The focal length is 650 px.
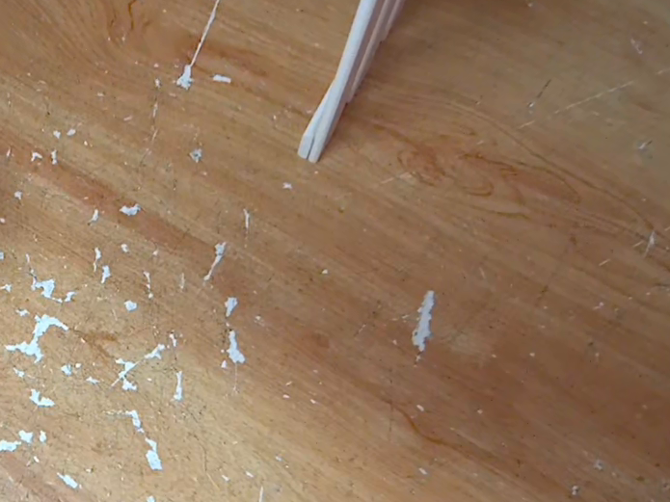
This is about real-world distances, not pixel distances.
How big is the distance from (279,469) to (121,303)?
11.1 cm

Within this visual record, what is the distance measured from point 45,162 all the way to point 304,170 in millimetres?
140

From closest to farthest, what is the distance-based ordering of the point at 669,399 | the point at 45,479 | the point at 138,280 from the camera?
the point at 45,479, the point at 138,280, the point at 669,399

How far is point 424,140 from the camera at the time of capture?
37.8 centimetres

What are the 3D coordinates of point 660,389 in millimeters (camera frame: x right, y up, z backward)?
(133, -61, -357)

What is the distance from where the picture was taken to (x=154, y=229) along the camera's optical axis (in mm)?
342

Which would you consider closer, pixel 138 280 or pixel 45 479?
pixel 45 479

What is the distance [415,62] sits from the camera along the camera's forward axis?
1.283 feet

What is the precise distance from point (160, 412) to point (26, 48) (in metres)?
0.216

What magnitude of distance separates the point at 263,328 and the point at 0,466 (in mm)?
151

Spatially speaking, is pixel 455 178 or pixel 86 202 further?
pixel 455 178

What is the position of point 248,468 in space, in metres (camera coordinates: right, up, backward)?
(-0.040, -0.097, -0.313)

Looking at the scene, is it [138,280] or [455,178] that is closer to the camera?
[138,280]

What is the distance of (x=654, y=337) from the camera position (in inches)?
14.33

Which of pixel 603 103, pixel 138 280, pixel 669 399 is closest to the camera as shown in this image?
pixel 138 280

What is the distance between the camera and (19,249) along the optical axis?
1.072 ft

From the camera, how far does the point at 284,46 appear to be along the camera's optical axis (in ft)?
1.260

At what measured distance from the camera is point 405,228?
0.363 m

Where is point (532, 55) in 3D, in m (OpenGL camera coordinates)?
(0.087, 0.088, -0.400)

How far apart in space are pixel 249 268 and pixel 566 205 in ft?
0.489

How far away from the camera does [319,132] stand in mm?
343

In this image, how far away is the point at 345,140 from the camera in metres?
0.373

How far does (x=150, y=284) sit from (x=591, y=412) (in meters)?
0.208
